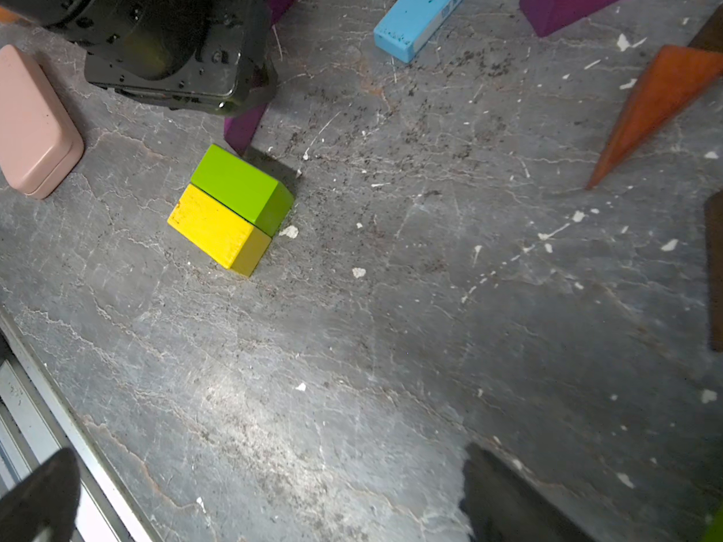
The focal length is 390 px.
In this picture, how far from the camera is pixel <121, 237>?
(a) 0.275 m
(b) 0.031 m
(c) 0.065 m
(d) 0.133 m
a

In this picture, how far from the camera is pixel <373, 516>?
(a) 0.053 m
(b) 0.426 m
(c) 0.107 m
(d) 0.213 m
d

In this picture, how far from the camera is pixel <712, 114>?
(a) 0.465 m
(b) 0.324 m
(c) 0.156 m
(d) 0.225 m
d

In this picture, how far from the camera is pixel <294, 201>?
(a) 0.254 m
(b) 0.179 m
a

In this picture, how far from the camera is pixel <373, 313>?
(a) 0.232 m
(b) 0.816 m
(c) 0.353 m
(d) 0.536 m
a

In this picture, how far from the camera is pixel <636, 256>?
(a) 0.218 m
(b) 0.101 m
a

